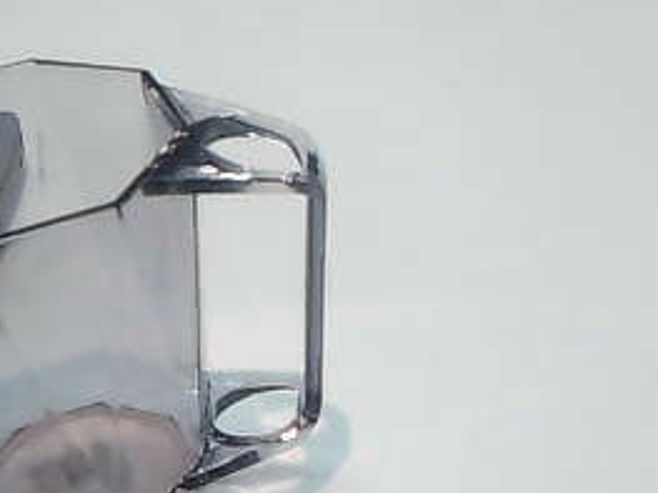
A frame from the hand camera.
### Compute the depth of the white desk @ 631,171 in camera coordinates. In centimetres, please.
It's roughly 40.7 cm from the lens.

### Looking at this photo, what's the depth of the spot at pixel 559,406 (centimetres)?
It's about 31.3 cm away.

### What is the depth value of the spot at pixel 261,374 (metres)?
Maybe 0.329 m.

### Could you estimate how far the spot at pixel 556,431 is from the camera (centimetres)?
I'd estimate 30.6 cm.

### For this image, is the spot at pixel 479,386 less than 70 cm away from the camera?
Yes

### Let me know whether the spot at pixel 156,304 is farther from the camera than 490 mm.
No

